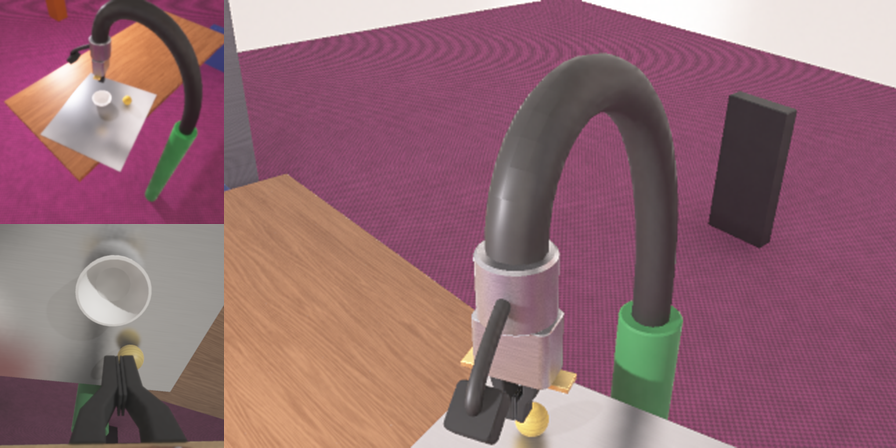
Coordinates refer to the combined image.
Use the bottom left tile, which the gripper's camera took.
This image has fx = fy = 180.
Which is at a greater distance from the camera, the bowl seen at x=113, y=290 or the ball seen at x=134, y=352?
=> the ball
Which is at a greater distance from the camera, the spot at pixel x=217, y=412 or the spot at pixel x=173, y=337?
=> the spot at pixel x=217, y=412
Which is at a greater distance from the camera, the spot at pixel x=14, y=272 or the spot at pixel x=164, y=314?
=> the spot at pixel x=164, y=314
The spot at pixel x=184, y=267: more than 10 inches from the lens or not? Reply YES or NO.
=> NO
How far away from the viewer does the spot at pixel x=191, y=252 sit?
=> 7.8 inches
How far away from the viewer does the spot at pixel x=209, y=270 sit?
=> 8.3 inches
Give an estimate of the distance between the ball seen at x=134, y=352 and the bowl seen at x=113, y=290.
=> 3.5 inches
